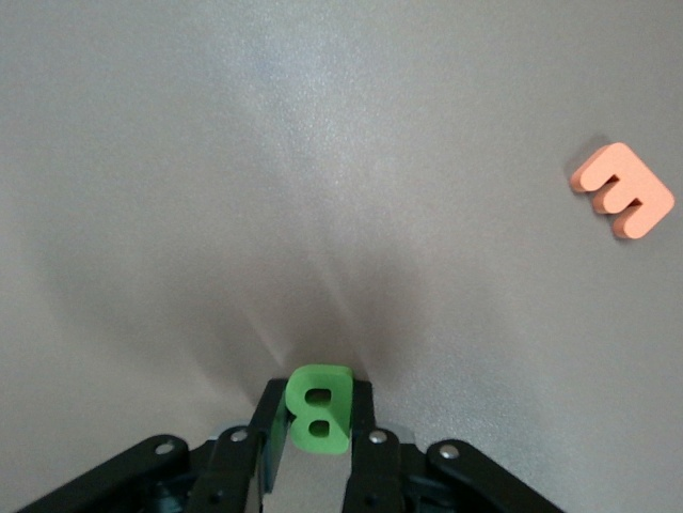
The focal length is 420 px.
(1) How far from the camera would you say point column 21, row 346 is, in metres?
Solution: 0.155 m.
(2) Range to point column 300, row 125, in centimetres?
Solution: 14.7 cm.
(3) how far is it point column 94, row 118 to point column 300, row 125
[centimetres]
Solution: 7.4 cm.
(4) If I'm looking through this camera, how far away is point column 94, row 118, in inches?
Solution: 5.8 in.
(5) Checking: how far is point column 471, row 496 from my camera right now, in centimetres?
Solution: 9.5 cm.
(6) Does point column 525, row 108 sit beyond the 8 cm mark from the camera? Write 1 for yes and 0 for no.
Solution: 1
